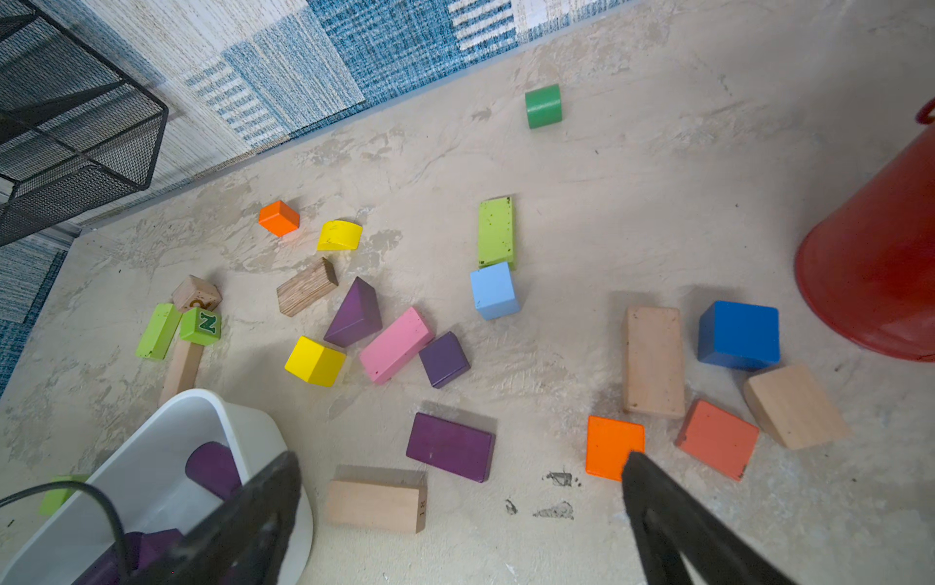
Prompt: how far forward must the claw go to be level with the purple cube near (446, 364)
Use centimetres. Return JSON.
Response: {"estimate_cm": 14.2}

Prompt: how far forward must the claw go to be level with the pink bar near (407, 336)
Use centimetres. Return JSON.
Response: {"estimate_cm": 16.7}

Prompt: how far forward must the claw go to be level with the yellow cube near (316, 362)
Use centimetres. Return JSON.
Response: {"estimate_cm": 15.8}

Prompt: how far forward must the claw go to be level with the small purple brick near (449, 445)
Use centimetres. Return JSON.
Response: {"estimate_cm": 10.0}

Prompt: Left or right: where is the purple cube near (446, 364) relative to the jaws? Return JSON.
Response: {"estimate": "left"}

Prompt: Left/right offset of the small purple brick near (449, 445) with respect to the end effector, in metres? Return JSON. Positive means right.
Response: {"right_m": -0.010}

